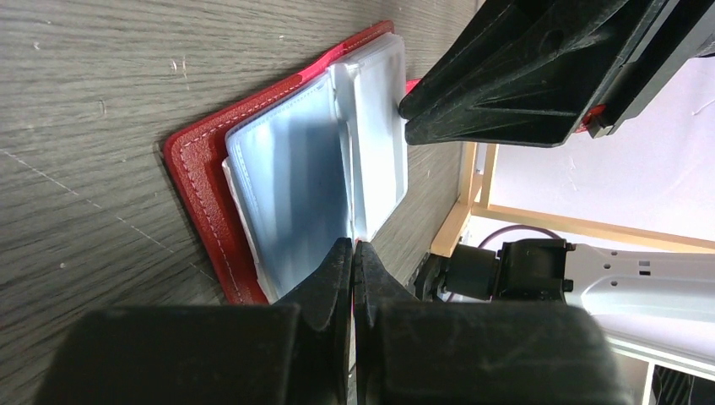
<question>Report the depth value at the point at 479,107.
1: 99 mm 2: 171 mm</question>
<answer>2</answer>
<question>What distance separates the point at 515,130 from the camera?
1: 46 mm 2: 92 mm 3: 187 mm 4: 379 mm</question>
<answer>3</answer>
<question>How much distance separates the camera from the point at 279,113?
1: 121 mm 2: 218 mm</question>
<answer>1</answer>
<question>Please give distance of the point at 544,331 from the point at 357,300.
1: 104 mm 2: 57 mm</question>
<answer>2</answer>
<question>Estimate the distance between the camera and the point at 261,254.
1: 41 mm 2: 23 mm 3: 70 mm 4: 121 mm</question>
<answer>4</answer>
